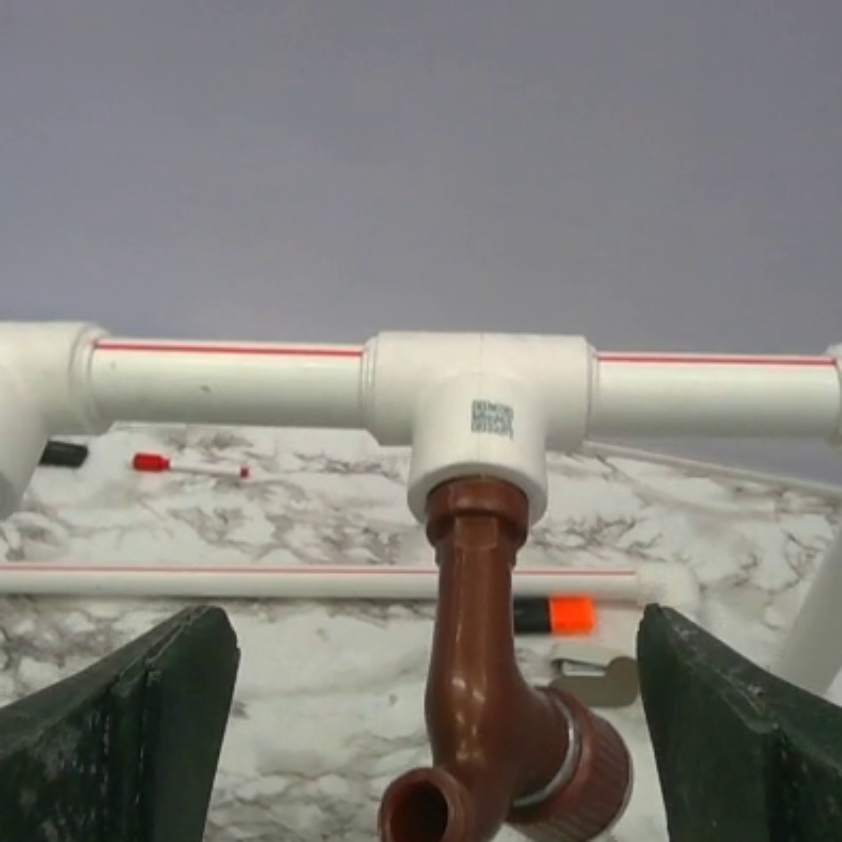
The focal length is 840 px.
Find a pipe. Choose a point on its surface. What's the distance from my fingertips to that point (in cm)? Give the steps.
Where the fingertips would meet: pixel (432, 627), depth ~ 14.9 cm
Pipe: pixel (651, 395), depth ~ 23.3 cm
Forward = object depth - fingertip depth = 23.3 - 14.9 = 8.4 cm
Right of the fingertips ~ 5.8 cm
Down from the fingertips ~ -5.4 cm
Distance = sqrt(forward**2 + right**2 + down**2) = sqrt(8.4**2 + 5.8**2 + (-5.4)**2) = 11.5 cm
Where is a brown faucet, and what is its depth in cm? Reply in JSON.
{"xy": [527, 762], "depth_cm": 18.5}
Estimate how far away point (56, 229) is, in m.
0.771
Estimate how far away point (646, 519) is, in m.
0.709
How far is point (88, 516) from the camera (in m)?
0.716
